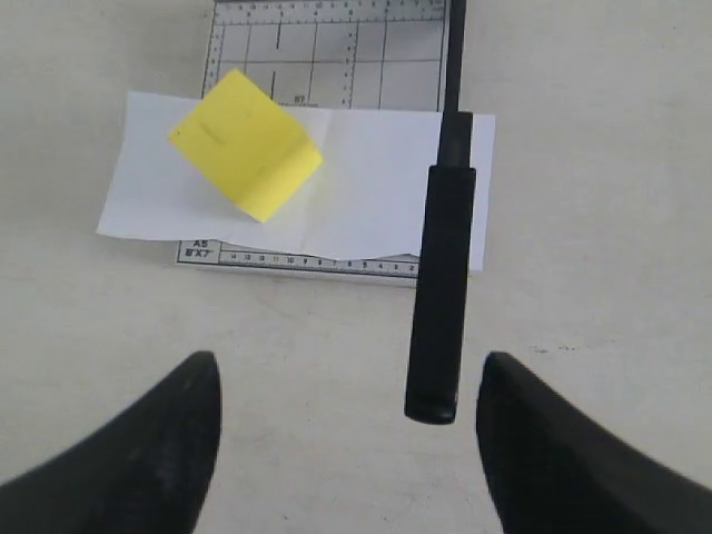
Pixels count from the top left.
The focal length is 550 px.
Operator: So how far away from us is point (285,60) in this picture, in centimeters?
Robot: Around 40.3 centimeters
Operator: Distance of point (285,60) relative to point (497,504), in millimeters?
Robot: Around 355 millimeters
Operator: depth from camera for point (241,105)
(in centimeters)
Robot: Around 33.3 centimeters
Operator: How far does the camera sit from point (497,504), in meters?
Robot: Around 0.108 meters
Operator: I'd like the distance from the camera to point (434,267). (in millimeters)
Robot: Around 208 millimeters
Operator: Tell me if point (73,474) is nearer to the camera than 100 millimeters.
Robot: Yes
